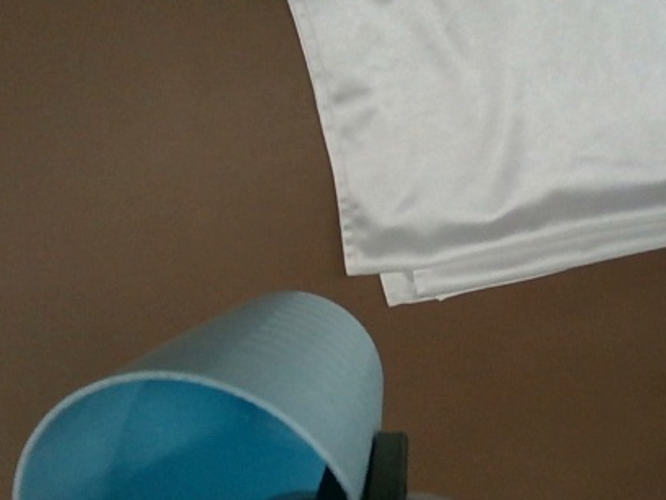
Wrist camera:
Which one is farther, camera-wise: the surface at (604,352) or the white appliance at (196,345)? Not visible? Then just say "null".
null
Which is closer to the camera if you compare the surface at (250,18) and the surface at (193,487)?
The surface at (193,487)
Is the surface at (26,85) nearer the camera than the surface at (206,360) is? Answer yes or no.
No
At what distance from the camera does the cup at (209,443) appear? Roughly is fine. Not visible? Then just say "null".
0.20 m
